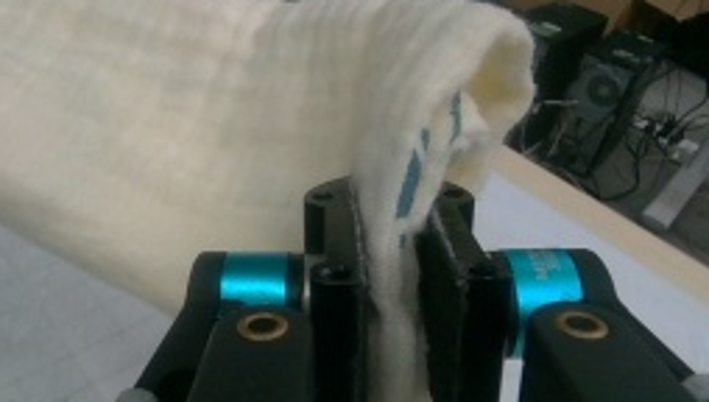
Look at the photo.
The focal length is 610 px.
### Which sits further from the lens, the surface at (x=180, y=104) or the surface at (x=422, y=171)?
The surface at (x=180, y=104).

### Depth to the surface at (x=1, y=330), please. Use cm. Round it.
27cm.

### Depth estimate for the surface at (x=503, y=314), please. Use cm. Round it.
8cm.

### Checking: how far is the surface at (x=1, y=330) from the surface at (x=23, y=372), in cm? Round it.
3cm.

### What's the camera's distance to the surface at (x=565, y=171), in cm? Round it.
178cm.

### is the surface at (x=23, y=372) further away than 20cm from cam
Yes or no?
Yes.

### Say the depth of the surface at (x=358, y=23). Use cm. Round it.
13cm.

